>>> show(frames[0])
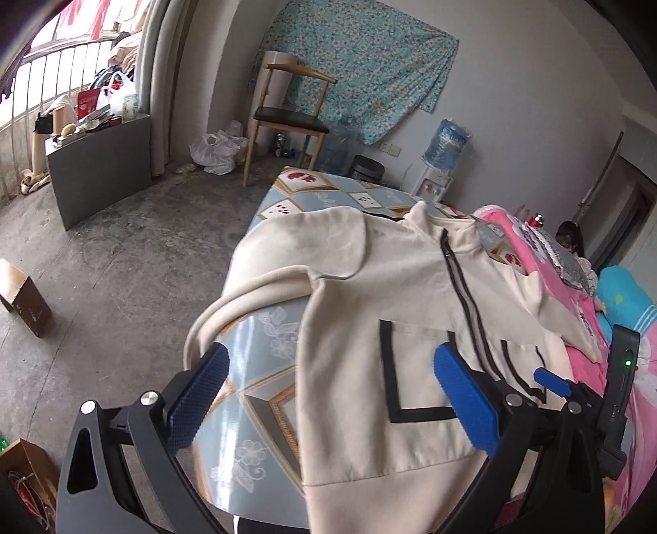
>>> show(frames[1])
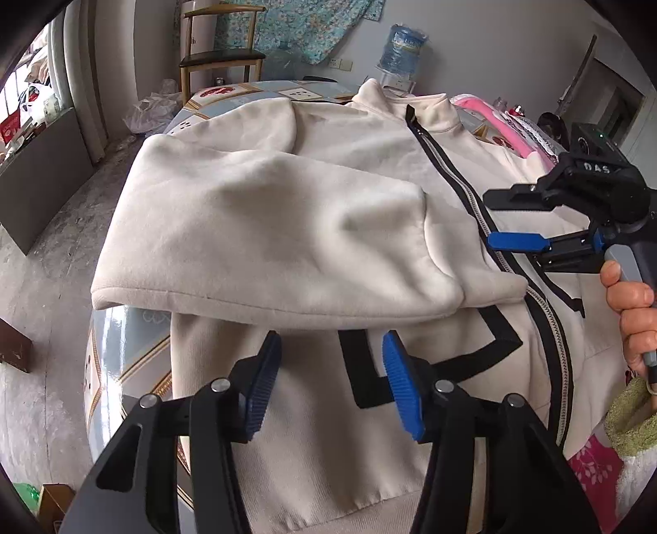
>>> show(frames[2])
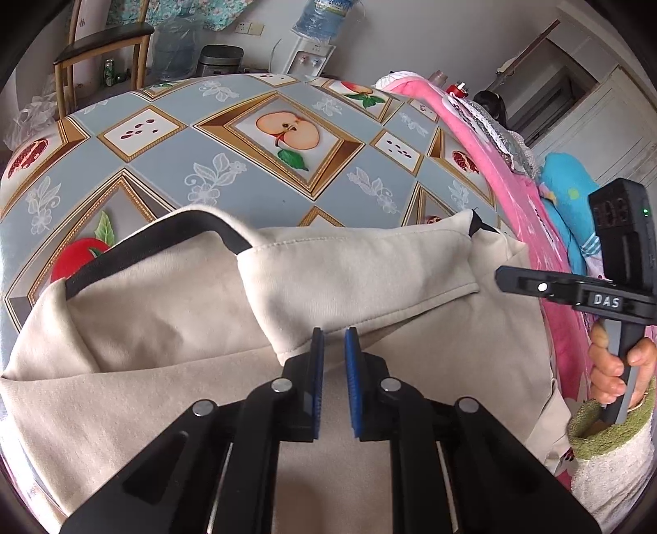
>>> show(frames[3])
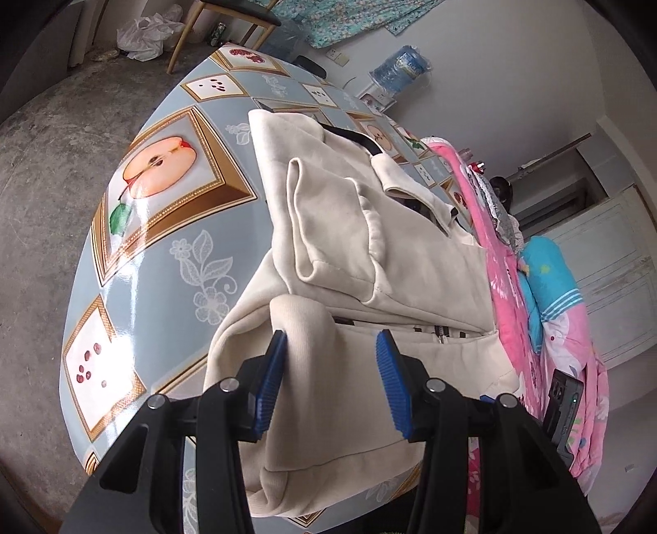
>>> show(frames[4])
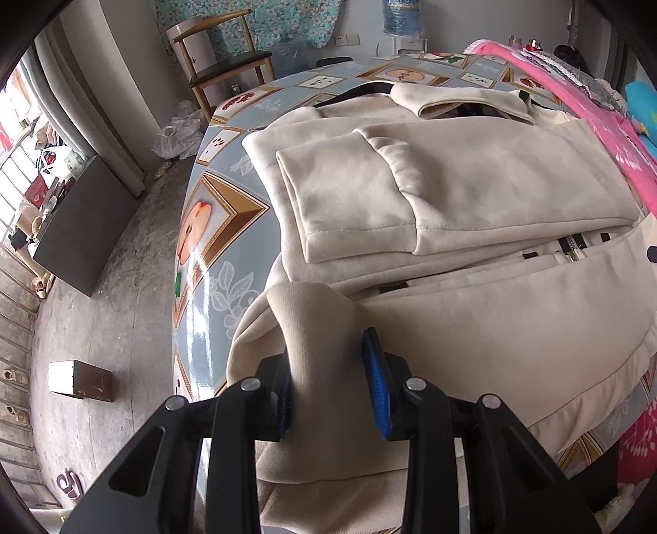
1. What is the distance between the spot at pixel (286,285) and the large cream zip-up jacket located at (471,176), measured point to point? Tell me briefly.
Looks like 16.8 cm.
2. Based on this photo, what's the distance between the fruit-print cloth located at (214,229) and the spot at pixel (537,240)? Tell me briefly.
25.0 cm or so.
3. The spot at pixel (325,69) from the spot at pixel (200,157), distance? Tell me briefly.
Best guess: 29.4 cm.
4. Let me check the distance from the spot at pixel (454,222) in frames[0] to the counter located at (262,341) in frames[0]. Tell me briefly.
Somewhere around 49.4 cm.
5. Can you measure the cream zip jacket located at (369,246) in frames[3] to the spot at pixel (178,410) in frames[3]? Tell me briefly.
My estimate is 18.2 cm.
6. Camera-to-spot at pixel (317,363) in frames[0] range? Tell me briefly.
Depth: 22.4 cm.
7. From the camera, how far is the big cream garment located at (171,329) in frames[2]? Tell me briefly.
Its depth is about 10.0 cm.
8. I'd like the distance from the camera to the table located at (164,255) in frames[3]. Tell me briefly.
It's roughly 12.7 cm from the lens.
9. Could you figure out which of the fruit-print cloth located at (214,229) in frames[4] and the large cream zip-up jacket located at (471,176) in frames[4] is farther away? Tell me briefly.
The fruit-print cloth lies farther out.
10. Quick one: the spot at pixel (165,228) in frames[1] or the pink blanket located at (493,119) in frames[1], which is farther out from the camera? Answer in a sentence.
My answer is the pink blanket located at (493,119) in frames[1].
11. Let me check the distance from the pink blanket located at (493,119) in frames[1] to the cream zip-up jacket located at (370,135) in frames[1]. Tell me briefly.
57.4 cm or so.
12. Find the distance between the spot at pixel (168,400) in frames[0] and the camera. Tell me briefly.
That's 6.3 cm.
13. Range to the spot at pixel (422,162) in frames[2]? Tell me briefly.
Around 29.5 cm.
